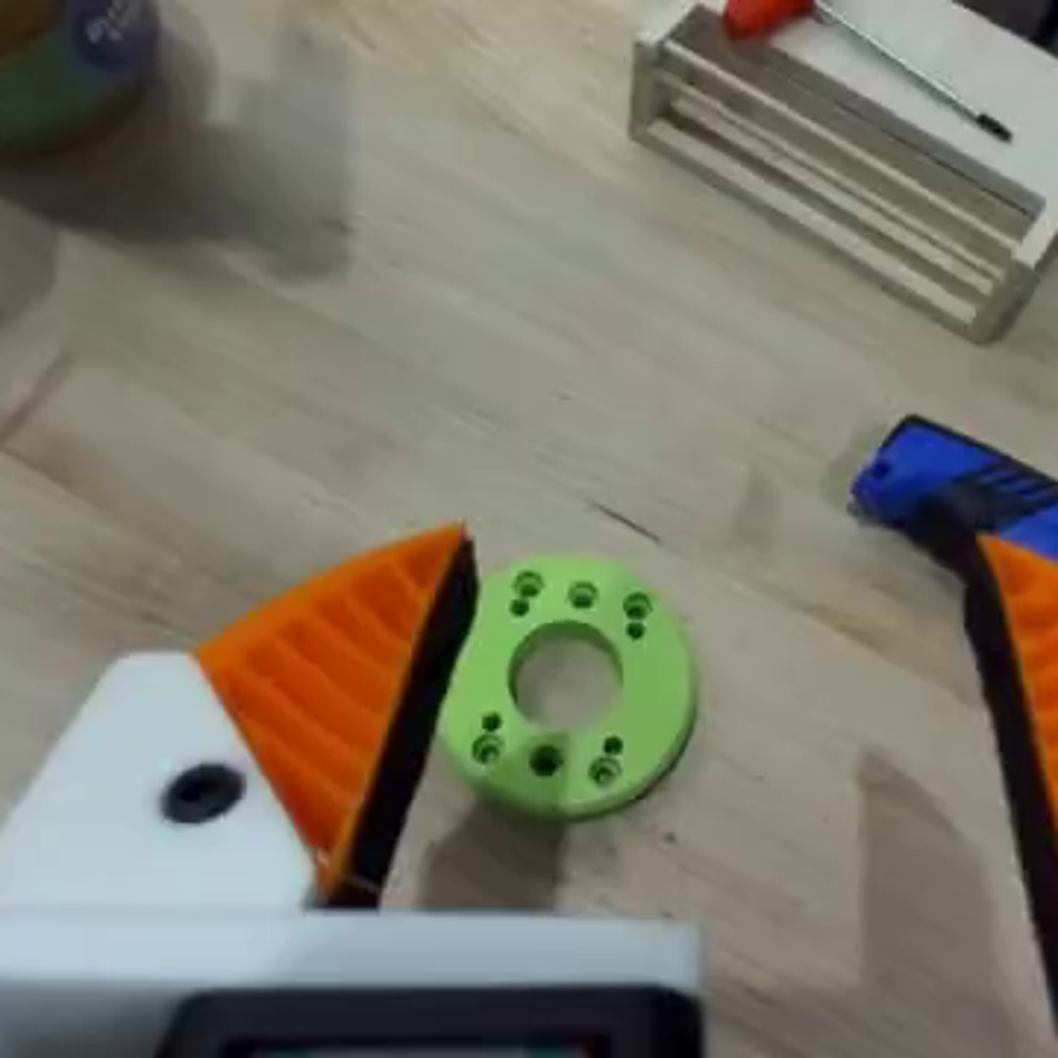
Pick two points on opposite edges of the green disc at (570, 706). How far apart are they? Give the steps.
Physical size ≈ 8.6 cm
Edges: (536, 811), (618, 566)
Apparent size = √((618 − 536)² + (811 − 566)²) = 258 px
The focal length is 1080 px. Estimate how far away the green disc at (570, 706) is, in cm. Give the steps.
Depth = focal length × physical size ÷ apparent size = 1080 × 8.6 ÷ 258 = 36.0 cm
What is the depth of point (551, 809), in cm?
34.1
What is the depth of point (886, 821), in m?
0.367
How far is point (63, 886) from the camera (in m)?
0.119
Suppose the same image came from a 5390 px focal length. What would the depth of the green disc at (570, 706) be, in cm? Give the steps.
Depth = focal length × physical size ÷ apparent size = 5390 × 8.6 ÷ 258 = 179.7 cm
